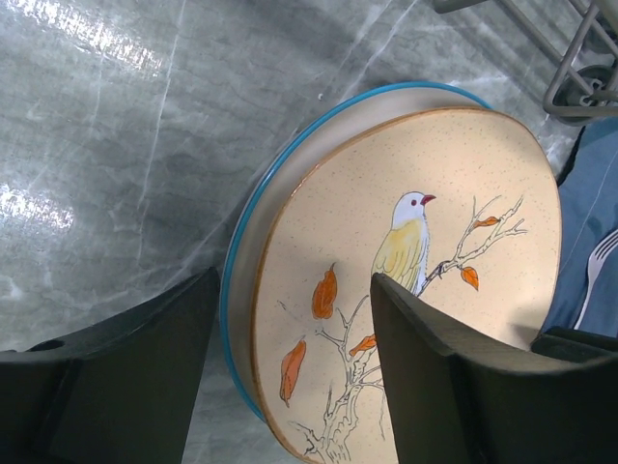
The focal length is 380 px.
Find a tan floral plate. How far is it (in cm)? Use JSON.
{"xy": [438, 200], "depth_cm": 18.2}
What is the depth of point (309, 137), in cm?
15.3
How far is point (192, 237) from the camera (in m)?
0.171
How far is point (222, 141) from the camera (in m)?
0.165
